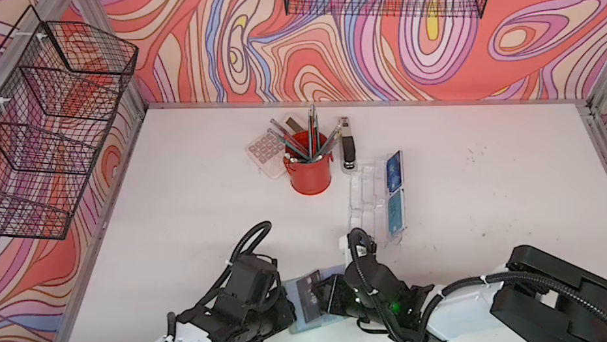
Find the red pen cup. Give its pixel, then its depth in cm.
(308, 157), 104.2 cm
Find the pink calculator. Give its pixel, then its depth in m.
(268, 149), 1.124 m
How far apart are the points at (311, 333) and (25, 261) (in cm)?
51.9
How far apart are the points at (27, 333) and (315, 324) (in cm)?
49.9
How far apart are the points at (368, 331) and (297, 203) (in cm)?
36.8
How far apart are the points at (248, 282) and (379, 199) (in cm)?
36.3
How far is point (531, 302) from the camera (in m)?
0.513
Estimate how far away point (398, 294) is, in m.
0.727
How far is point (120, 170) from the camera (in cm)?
115.5
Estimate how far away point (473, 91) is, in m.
1.275
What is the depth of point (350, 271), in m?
0.735
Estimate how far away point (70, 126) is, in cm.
95.4
